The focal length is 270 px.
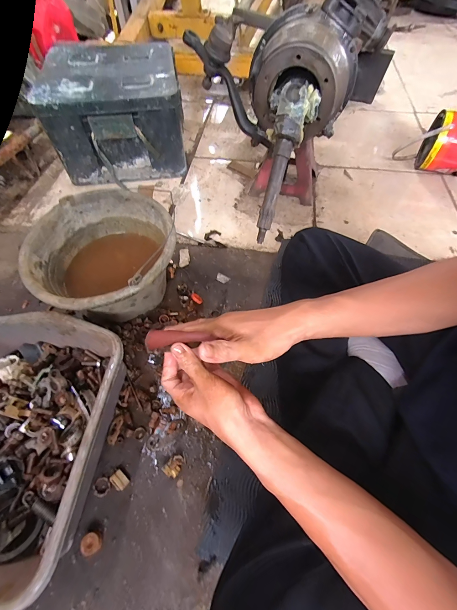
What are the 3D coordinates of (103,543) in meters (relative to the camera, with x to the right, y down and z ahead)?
(-0.179, 0.341, 0.382)

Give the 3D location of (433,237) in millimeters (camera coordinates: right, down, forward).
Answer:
(542, -177, 707)

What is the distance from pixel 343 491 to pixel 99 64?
43.50 inches

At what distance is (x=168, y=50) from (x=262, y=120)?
0.533 meters

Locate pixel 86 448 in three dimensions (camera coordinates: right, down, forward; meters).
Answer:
(-0.182, 0.183, 0.342)

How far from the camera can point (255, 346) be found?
26.3 cm

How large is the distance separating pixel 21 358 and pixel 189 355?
0.375 metres

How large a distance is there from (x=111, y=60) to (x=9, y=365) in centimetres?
86.5

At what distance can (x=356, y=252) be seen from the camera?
0.474 metres

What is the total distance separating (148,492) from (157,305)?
1.076 feet

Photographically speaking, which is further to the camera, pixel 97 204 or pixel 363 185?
pixel 363 185

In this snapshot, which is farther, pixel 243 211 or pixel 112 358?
pixel 243 211

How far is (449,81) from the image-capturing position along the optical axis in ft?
3.755

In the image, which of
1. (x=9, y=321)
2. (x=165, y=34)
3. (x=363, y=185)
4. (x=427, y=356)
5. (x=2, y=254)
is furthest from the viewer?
(x=165, y=34)

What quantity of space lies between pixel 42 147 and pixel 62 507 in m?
1.099

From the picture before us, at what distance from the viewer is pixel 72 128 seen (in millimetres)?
691

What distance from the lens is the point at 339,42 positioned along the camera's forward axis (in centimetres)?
41.9

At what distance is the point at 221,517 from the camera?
15.65 inches

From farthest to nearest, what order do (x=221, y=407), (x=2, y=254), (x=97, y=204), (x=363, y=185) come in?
(x=363, y=185), (x=2, y=254), (x=97, y=204), (x=221, y=407)

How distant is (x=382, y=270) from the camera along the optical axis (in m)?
0.442

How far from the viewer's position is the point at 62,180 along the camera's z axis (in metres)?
0.828

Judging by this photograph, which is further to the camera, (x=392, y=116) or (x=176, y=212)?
(x=392, y=116)

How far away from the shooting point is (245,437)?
0.884 feet
